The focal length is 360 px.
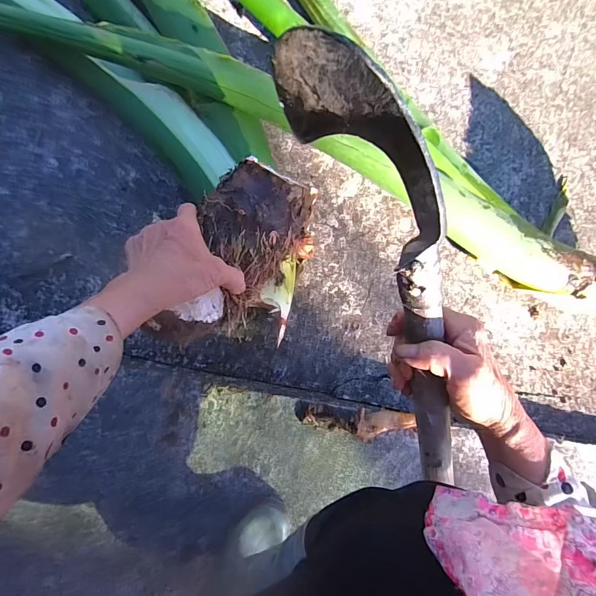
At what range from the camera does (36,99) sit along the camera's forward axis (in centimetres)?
51.1

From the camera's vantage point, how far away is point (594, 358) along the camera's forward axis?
0.579 metres

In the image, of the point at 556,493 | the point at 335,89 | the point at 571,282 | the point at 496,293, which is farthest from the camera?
the point at 496,293

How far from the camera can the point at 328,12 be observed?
1.671ft

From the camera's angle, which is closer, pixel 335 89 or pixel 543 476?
pixel 335 89

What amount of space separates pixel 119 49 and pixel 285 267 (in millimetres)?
324

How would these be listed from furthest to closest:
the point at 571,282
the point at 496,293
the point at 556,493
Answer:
the point at 496,293 > the point at 571,282 > the point at 556,493

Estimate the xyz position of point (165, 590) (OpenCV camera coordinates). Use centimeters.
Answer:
(-18.7, 41.5, 49.5)

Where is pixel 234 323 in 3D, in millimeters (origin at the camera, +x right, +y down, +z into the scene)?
(-93, 39, 529)

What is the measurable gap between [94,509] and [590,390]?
77.1 centimetres

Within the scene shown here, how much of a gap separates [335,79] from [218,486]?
49.9 centimetres

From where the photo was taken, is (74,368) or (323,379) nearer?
(74,368)

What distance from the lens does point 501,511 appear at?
21.9 centimetres

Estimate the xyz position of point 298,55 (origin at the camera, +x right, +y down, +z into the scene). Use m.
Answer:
(0.000, -0.150, 0.227)

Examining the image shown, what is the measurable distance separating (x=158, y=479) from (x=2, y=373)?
351 mm

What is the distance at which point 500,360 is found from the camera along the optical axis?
56.3 cm

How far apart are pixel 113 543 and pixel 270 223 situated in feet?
1.593

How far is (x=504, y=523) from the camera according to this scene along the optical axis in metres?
0.210

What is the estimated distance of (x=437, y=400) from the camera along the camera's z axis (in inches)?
11.96

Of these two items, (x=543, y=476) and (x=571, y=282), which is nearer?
(x=543, y=476)

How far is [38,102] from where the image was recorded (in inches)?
20.14

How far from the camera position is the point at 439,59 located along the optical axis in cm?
56.7

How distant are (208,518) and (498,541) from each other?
42.1 cm
